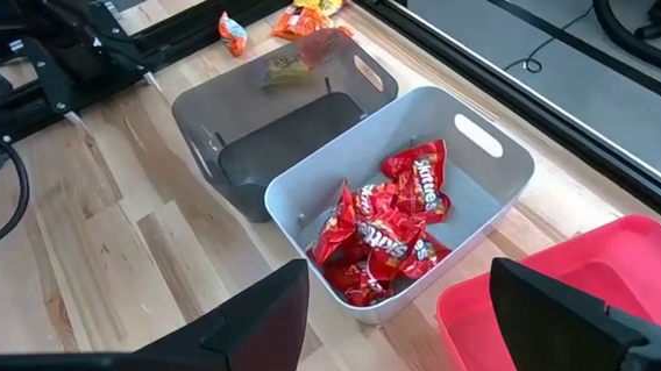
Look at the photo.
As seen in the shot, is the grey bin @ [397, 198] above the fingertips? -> Yes.
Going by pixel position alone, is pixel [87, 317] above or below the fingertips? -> Below.
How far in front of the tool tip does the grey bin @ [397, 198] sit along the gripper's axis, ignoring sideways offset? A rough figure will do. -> 0.25 metres.
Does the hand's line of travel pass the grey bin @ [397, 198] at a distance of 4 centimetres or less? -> No.
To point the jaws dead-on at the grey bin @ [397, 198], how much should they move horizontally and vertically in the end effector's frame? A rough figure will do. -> Right by 0.02 metres / down by 0.06 metres.
